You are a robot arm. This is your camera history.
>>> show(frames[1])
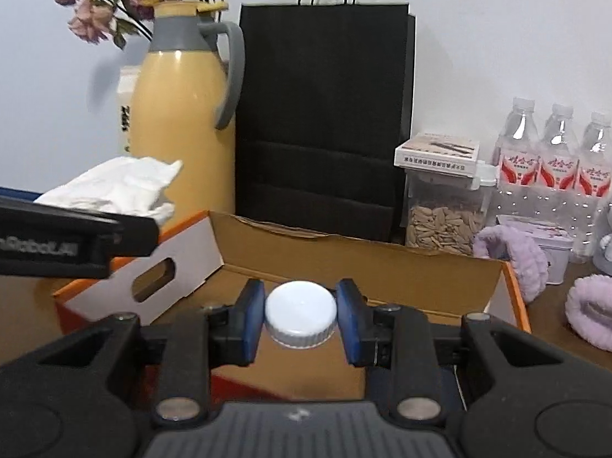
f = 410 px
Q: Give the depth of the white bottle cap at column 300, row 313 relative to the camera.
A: 11.3 cm
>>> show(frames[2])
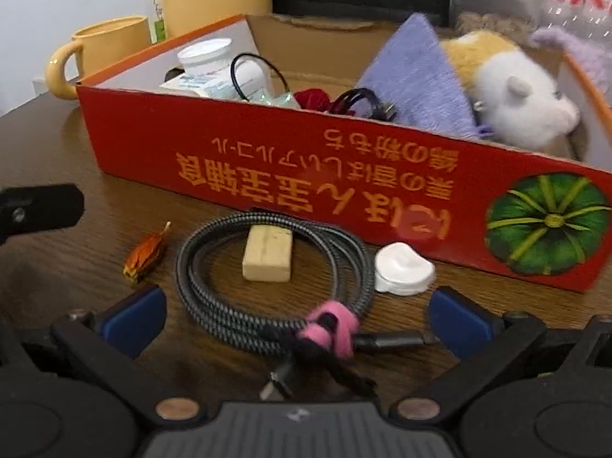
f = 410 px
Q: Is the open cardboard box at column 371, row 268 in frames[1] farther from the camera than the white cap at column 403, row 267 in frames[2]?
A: yep
